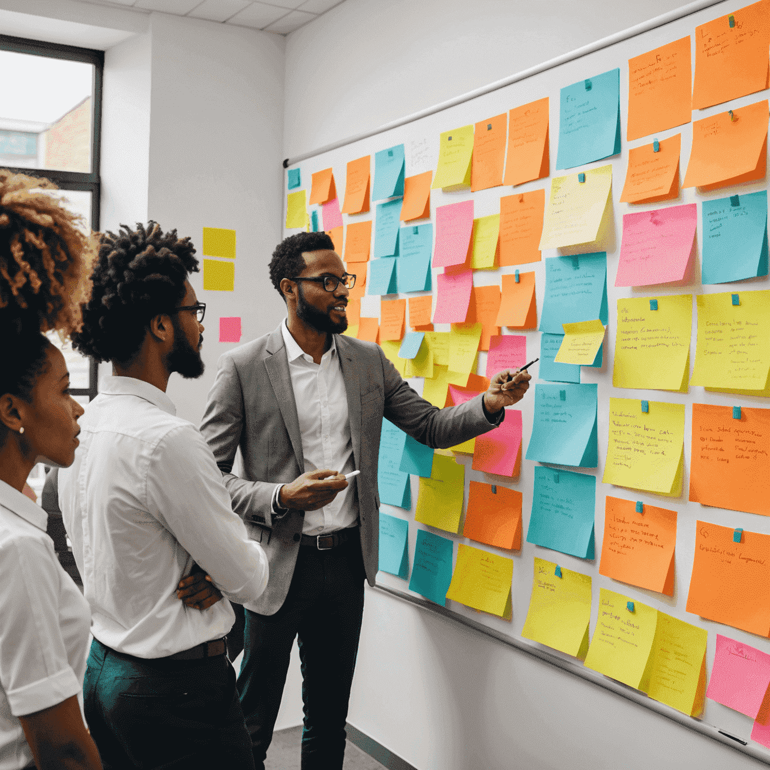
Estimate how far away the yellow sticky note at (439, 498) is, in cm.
224.2
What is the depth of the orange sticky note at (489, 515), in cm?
205.7
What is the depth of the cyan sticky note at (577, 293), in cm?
181.8
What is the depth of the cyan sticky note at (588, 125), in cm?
177.4
